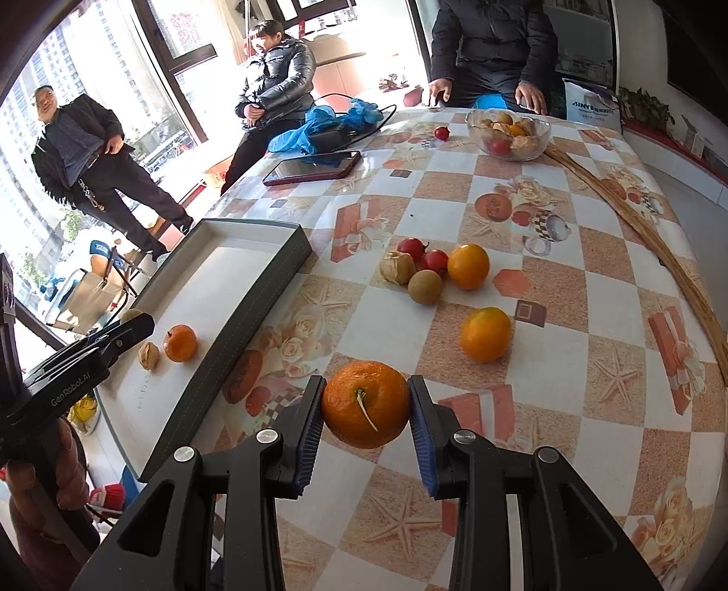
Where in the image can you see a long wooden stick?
[638, 227]

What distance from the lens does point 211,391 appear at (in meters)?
0.206

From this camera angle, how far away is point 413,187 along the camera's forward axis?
31.7 cm

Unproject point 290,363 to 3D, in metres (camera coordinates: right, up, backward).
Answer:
(-0.059, -0.054, -0.215)

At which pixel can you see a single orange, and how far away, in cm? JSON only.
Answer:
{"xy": [485, 333], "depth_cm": 16.2}

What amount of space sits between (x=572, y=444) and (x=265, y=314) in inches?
10.60

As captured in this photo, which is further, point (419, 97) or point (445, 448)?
point (419, 97)

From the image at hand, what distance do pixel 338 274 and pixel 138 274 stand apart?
1.584 meters

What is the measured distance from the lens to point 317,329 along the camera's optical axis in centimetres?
22.8

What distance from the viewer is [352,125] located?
453 mm

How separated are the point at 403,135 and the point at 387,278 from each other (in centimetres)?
32.9

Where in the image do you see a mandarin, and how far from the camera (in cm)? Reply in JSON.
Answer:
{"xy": [366, 403], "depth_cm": 9.6}

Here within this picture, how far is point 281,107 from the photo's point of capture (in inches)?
46.56

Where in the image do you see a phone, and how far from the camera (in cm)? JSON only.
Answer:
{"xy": [313, 167], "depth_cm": 40.9}

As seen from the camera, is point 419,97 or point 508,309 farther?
point 419,97

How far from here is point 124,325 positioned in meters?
0.148

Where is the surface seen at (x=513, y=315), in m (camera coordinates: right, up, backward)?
(0.113, -0.014, -0.192)

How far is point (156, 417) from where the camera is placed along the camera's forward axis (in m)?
0.208

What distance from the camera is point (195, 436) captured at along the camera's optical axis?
0.630 feet

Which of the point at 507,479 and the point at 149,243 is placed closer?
the point at 507,479

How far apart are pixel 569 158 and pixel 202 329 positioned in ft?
1.699

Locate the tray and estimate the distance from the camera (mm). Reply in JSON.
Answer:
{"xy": [254, 291], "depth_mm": 232}
